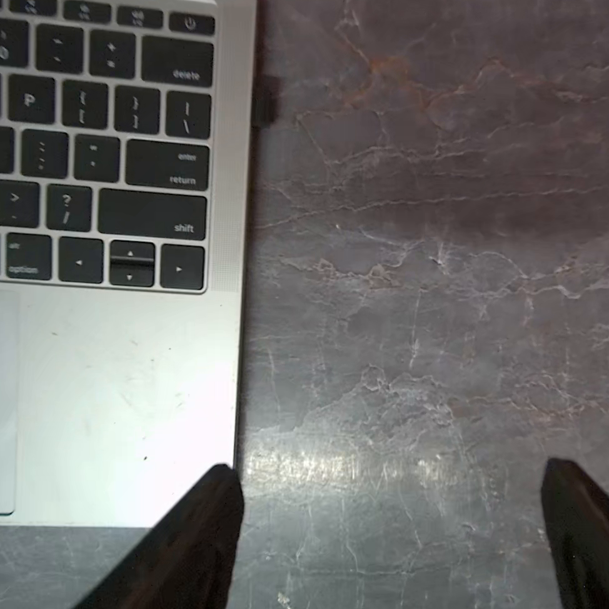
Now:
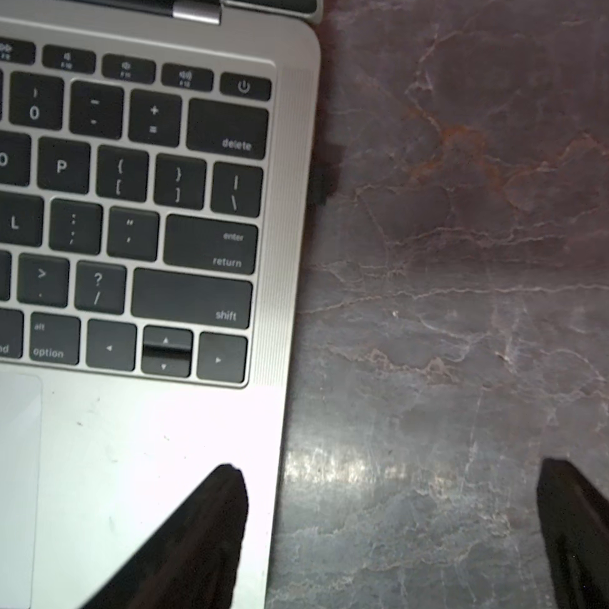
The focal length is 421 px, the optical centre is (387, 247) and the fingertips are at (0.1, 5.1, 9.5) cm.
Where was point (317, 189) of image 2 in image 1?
[260, 114]
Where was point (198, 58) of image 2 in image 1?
[148, 0]
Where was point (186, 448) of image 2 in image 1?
[153, 352]
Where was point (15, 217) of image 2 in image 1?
out of view
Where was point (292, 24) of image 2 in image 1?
out of view
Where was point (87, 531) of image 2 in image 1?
[65, 435]
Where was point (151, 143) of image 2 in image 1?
[110, 76]
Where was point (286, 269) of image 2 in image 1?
[235, 184]
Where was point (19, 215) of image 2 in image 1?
out of view
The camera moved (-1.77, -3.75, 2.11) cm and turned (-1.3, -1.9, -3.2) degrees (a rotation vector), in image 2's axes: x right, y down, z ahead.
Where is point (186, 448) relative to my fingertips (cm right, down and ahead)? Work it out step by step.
In image 1: (153, 352)
Lens distortion: small
Corrected for the turn = (153, 352) rotated by (1.3, 1.9, 3.2) degrees = (167, 328)
Disparity in y = 328 - 448 = -120 px
Pixels from centre = 328 - 247 = 81 px
Depth = (focal length * move down - pixels from centre * move ahead) / disparity = (421 * (-3.75) - 81 * 2.11) / (-120) = (-1578.75 - 170.91) / (-120) = -1749.66 / (-120) = 14.6 cm
Right of the camera ~ -7.0 cm
Down from the camera ~ 6.5 cm
From the fingertips = (right, down, depth) - fingertips = (-7.0, 6.5, 14.6) - (0.1, 5.1, 9.5) = (-7.1, 1.4, 5.1) cm
Between the fingers? no
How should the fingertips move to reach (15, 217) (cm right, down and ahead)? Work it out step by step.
In image 1: out of view, so can't triangulate
Estimated depth ~ 14.2 cm
Right of the camera = (x - centre x) * depth / focal length = (15 - 387) * 14.2 / 421 = -12.5 cm
Down from the camera = (y - centre y) * depth / focal length = (217 - 247) * 14.2 / 421 = -1.0 cm
From the fingertips = (right, down, depth) - fingertips = (-12.5, -1.0, 14.2) - (0.1, 5.1, 9.5) = (-12.6, -6.1, 4.7) cm
Between the fingers? no
